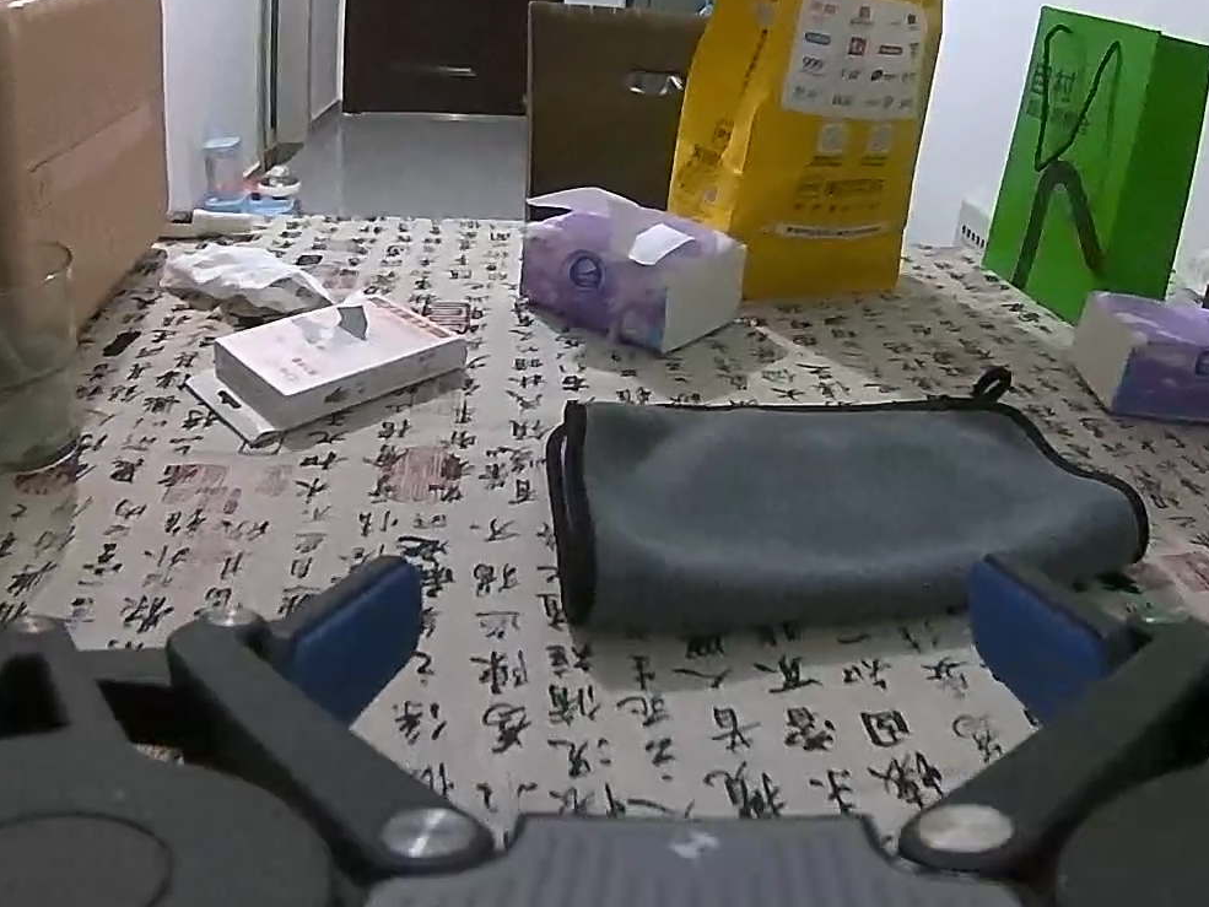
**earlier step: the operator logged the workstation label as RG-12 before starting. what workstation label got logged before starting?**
RG-12

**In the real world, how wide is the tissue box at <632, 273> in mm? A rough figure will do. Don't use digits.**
Ninety-four millimetres.

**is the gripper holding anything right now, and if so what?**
it doesn't look like it's holding anything, the jaws are wide open.

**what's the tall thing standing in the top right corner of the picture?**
a green bag with handles

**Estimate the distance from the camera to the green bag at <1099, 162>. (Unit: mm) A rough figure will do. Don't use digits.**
Seven hundred thirty-four millimetres.

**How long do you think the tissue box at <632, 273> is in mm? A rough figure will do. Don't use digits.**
One hundred sixty-one millimetres.

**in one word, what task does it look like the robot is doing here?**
folding

